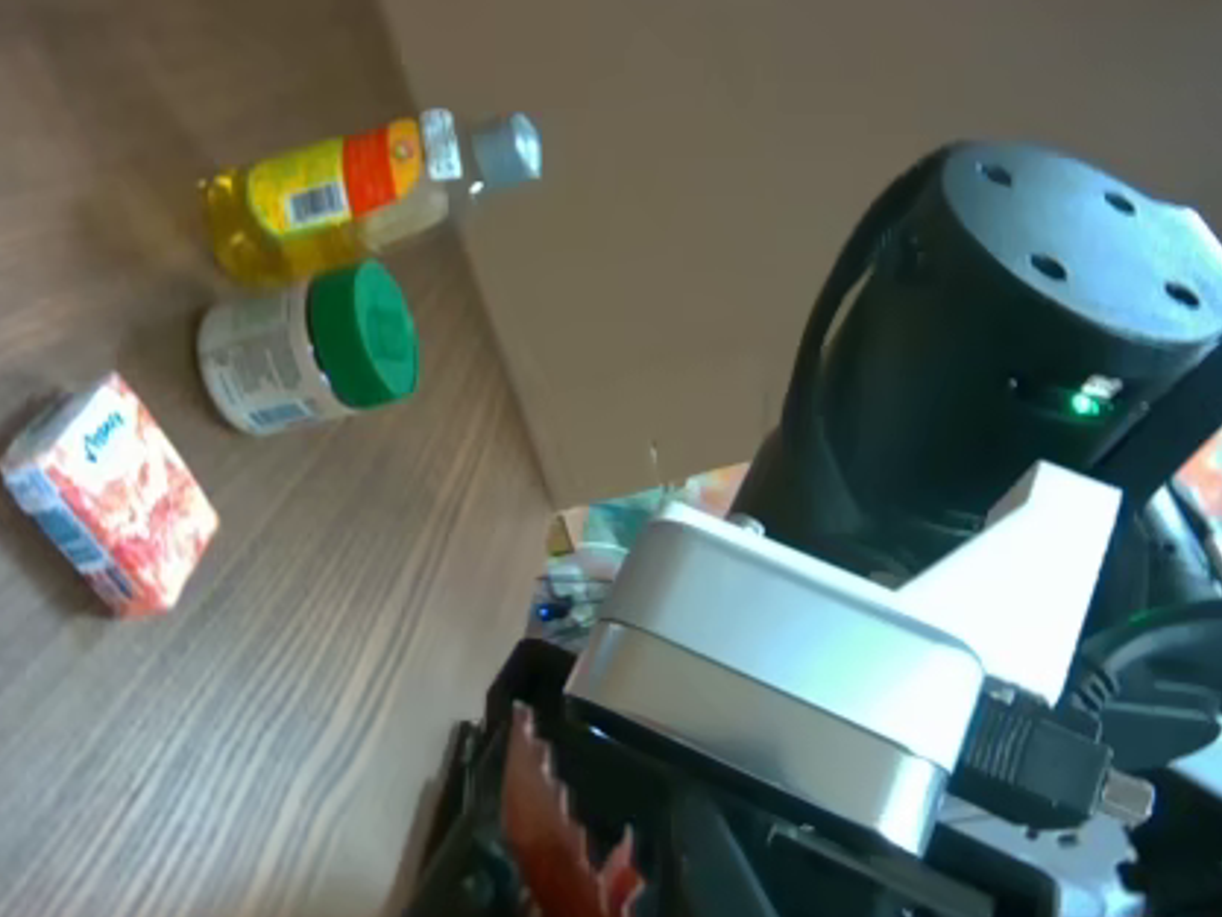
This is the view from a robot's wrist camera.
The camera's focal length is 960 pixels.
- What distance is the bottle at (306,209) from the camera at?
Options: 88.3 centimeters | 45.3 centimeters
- 45.3 centimeters
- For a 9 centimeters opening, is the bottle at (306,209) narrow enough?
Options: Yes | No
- Yes
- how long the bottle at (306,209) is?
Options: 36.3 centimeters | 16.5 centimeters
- 16.5 centimeters
